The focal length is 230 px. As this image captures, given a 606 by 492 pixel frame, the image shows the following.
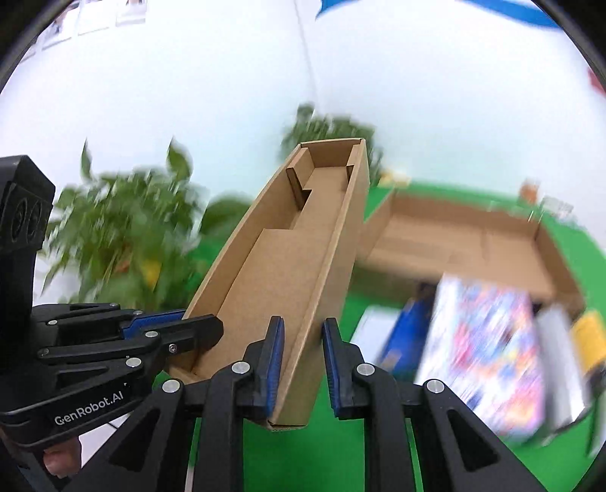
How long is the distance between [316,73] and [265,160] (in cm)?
59.3

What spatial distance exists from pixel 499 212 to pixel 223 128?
3.033 ft

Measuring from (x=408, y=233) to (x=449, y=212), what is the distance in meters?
0.141

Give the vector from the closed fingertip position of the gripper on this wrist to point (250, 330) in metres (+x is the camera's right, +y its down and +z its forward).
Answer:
(-0.034, 0.006, 0.012)

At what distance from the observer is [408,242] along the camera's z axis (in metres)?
0.543

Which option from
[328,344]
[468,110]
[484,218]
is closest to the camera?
[328,344]

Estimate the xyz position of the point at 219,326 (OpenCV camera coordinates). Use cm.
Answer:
(-5.3, 4.1, 13.9)

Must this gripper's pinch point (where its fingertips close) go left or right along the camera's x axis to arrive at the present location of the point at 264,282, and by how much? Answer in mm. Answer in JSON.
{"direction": "left", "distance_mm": 28}

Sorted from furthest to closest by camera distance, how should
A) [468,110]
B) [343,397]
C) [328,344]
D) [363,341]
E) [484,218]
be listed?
1. [468,110]
2. [484,218]
3. [363,341]
4. [328,344]
5. [343,397]

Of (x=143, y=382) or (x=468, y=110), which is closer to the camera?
(x=143, y=382)

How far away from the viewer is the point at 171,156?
358mm

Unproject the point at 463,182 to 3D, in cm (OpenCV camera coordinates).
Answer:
(74.0, -37.0, 84.9)

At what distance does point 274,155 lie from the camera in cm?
95.8

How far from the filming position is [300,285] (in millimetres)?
152

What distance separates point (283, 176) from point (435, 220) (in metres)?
0.536

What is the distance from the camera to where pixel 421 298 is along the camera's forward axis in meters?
0.339

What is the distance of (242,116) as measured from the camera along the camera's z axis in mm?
754

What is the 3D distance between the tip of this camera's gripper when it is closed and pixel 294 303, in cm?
2.0

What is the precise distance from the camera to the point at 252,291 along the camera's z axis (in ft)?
0.518

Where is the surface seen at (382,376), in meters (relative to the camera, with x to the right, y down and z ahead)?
(0.028, 0.040, 0.071)

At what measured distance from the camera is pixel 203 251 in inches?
27.29

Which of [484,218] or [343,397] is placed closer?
[343,397]

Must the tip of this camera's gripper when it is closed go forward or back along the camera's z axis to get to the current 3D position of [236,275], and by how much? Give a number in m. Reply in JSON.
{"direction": "forward", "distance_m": 0.039}

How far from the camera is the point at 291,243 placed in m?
0.174

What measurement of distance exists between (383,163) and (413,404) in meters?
1.175

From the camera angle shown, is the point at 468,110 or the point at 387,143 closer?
the point at 468,110

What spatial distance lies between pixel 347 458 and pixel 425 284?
0.882ft
